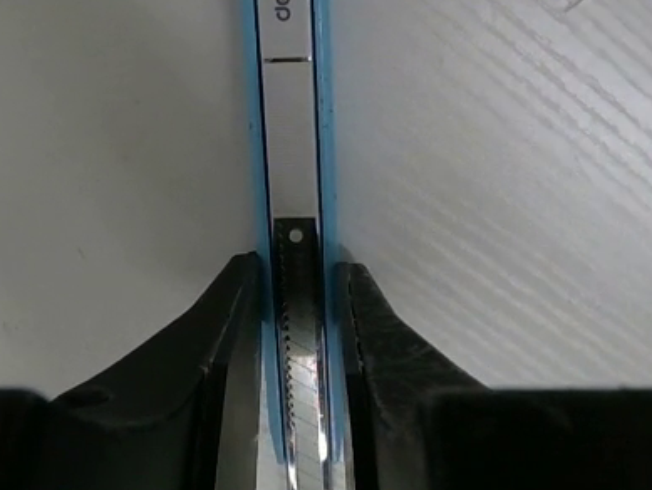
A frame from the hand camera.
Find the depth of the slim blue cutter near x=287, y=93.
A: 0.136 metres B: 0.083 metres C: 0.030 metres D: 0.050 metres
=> A
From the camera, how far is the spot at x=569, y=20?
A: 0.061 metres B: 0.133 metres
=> B
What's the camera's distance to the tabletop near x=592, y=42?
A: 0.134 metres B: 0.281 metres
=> A
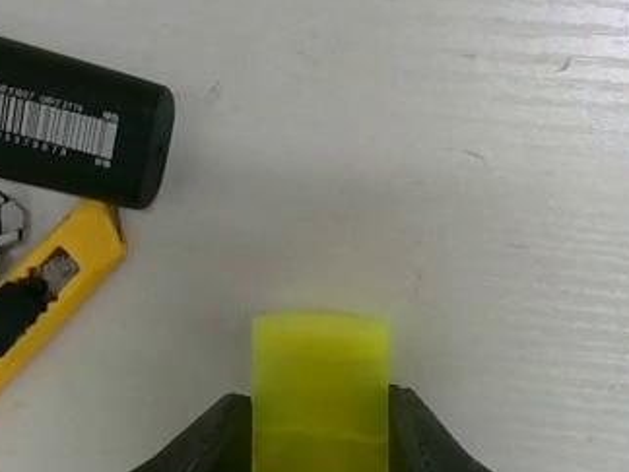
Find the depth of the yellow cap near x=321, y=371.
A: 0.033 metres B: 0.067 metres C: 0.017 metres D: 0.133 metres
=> D
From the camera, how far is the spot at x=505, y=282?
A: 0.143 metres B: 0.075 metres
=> A
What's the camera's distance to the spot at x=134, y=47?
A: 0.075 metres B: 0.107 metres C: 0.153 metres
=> C
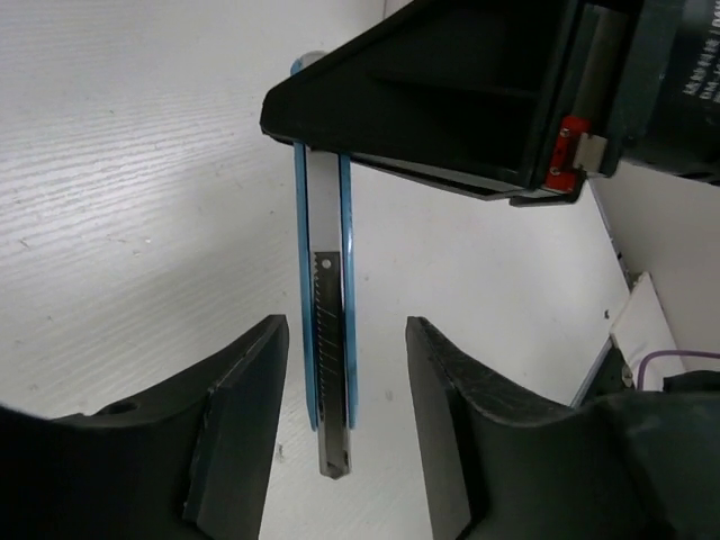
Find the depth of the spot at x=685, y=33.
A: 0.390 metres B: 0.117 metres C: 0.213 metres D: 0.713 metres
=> B
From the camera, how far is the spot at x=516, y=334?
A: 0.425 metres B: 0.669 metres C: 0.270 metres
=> A
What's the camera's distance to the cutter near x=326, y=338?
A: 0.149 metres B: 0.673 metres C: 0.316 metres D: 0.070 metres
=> A
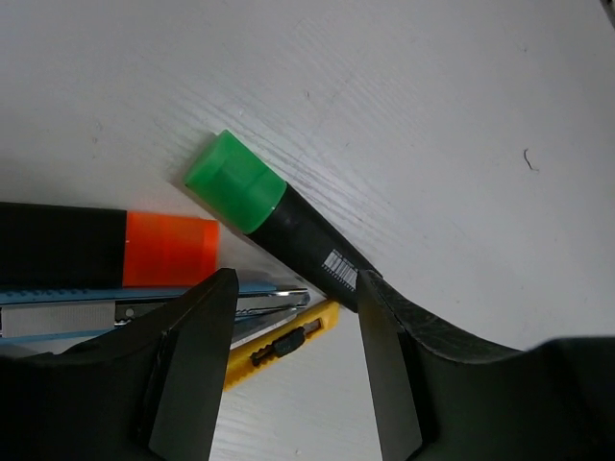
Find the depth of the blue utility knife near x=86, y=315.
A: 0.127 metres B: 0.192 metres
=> A
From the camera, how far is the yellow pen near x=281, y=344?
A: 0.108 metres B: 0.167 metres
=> B
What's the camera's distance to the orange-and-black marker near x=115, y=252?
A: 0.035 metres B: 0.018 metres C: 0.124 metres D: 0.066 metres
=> C
